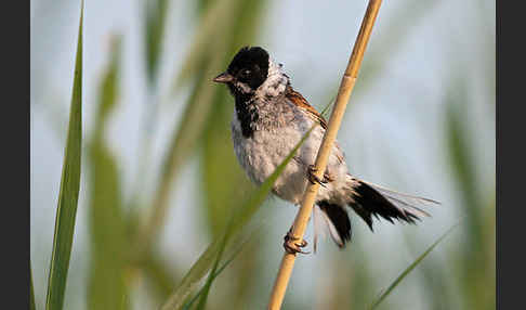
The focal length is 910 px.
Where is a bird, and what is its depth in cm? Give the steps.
Location: (278, 138)
Edges: (226, 70), (371, 229)
Size in pixels = √((371 - 226)² + (229 - 70)²) = 215 px
Physical size ≈ 12.2 cm
Distance = focal length · physical size / size in pixels = 910 · 12.2 / 215 = 51.6 cm
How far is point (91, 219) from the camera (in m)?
0.38
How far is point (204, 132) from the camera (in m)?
0.41
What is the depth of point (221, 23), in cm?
40.8
